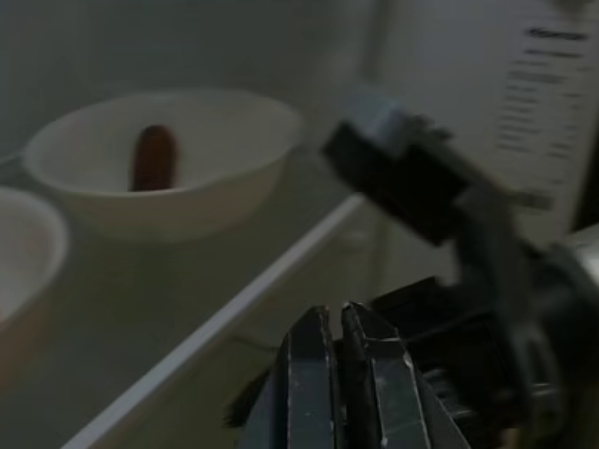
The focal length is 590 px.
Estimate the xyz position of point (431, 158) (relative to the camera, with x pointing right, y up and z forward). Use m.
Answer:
(0.037, 0.019, 0.170)

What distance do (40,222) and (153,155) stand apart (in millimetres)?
107

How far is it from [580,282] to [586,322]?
0.013 meters

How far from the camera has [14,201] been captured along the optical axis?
0.283m

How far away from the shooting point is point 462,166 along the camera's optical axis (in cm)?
17.4

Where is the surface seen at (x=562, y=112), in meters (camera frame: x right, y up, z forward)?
(0.153, 0.065, 0.348)

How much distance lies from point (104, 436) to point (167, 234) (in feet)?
0.435

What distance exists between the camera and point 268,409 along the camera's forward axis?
77 mm

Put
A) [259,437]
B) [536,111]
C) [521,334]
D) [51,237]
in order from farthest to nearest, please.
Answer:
[536,111] > [51,237] > [521,334] > [259,437]

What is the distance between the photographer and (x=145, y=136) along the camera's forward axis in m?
0.381

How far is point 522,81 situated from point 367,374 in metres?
0.311

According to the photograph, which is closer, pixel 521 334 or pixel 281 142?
pixel 521 334

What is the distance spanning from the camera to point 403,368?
0.268 feet

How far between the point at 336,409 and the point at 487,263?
0.113 m

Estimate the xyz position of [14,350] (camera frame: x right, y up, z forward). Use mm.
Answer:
(-107, -47, 217)

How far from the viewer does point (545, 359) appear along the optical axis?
17.6cm

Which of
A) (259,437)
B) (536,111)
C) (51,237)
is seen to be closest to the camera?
(259,437)

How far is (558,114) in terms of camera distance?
350mm

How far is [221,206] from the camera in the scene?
31.2cm

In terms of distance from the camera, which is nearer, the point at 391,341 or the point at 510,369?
the point at 391,341

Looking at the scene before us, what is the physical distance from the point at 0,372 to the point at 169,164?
0.180 meters

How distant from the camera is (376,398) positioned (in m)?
0.077
